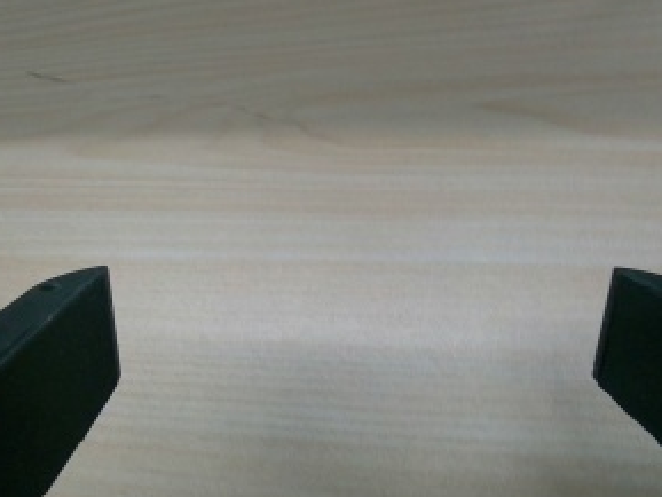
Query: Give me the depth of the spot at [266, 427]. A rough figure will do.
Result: 0.16 meters.
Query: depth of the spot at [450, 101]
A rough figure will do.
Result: 0.24 meters.
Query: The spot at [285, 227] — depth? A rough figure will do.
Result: 0.21 meters.
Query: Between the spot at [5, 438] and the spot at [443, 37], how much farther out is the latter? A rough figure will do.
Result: 0.21 meters.
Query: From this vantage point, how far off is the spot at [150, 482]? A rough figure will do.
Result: 0.15 meters.
